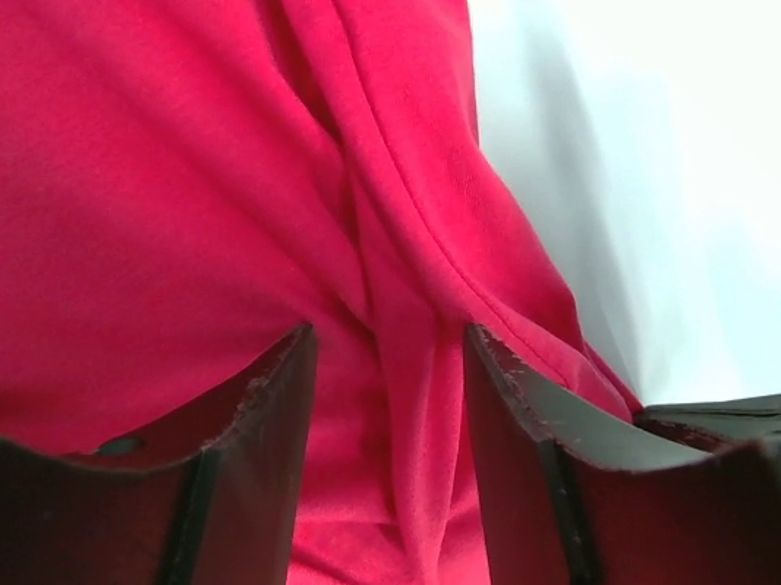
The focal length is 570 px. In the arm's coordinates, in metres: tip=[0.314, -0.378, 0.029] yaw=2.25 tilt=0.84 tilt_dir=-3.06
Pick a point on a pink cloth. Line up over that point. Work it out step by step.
Pink cloth: pixel (198, 126)
Going straight down, the gripper lands at: (370, 320)
Gap right in the picture ≈ -0.040 m
Gap up in the picture ≈ 0.052 m
Picture right, in the arm's axes = (cos(yaw), sin(yaw)) = (cos(2.25), sin(2.25)) = (-0.628, 0.778)
Picture up, in the arm's axes = (-sin(yaw), cos(yaw)) = (-0.778, -0.628)
Move = gap right · picture right + gap up · picture up = -0.040 · (-0.628, 0.778) + 0.052 · (-0.778, -0.628) = (-0.015, -0.064) m
New position = tip + move = (0.314, -0.378) + (-0.015, -0.064) = (0.299, -0.442) m
Length of the move = √((-0.015)² + (-0.064)²) = 0.066 m
Lined up before the move (within 0.02 m)? 0.066 ≥ 0.02, so no
